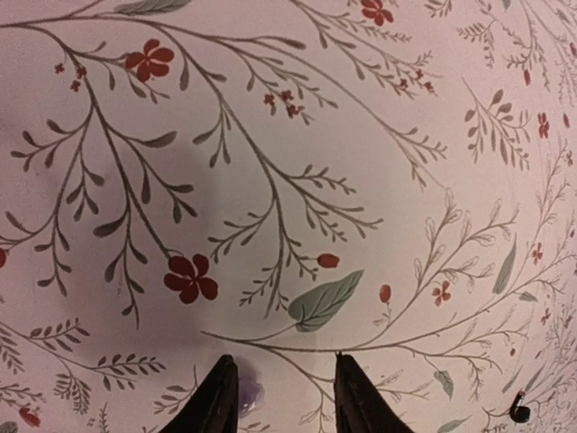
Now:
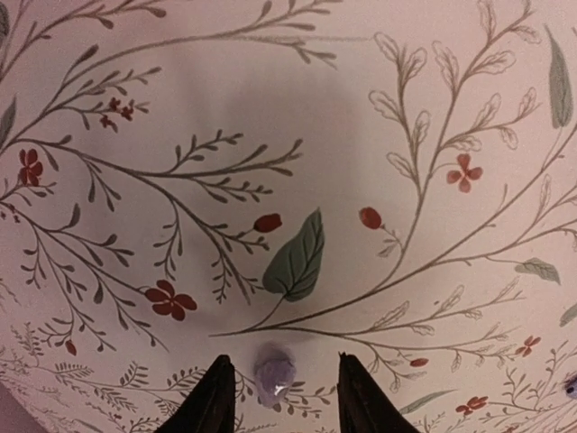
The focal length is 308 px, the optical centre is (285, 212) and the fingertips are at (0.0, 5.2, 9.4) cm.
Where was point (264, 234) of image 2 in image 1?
[319, 268]
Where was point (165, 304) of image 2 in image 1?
[183, 279]
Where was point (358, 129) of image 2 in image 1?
[411, 234]
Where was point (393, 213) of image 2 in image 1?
[397, 297]
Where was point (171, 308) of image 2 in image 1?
[187, 286]
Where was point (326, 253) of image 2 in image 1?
[347, 304]
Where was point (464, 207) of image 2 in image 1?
[431, 315]
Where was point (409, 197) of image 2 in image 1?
[411, 291]
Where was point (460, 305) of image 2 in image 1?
[393, 385]
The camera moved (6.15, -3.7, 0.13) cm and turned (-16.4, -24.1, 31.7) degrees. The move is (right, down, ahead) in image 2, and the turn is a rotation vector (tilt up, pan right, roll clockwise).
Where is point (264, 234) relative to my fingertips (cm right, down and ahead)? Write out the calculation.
Match in image 1: (319, 268)
Lens distortion: small
Without the rotation = (319, 268) rotated by (16.4, 24.1, -31.7) degrees = (463, 114)
Parallax in x = 463 - 264 = 199 px
Pixels from centre = 463 - 285 = 178 px
Depth = (focal length · move right - pixels from centre · move ahead) / parallax = (308 · 6.15 - 178 · 0.13) / 199 = (1894.2 - 23.14) / 199 = 1871.06 / 199 = 9.4 cm
Right of the camera = (x - centre x) · depth / focal length = (264 - 285) · 9.4 / 308 = -0.6 cm
Down from the camera = (y - centre y) · depth / focal length = (234 - 212) · 9.4 / 308 = 0.7 cm
From the fingertips = (right, down, depth) - fingertips = (-0.6, 0.7, 9.4) - (0.0, 5.2, 9.4) = (-0.6, -4.5, 0.0) cm
Would the fingertips close on that exact spot? no
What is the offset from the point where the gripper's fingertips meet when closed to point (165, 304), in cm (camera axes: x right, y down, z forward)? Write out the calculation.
Match in image 1: (183, 279)
Lens distortion: significant, but it mostly cancels in the depth
Without the rotation = (183, 279) rotated by (16.4, 24.1, -31.7) degrees = (335, 199)
Parallax in x = 335 - 165 = 170 px
Pixels from centre = 335 - 285 = 50 px
Depth = (focal length · move right - pixels from centre · move ahead) / parallax = (308 · 6.15 - 50 · 0.13) / 170 = (1894.2 - 6.5) / 170 = 1887.7 / 170 = 11.1 cm
Right of the camera ≈ -4.7 cm
Down from the camera ≈ 3.6 cm
From the fingertips = (right, down, depth) - fingertips = (-4.7, 3.6, 11.1) - (0.0, 5.2, 9.4) = (-4.7, -1.6, 1.7) cm
Would the fingertips close on that exact spot? no
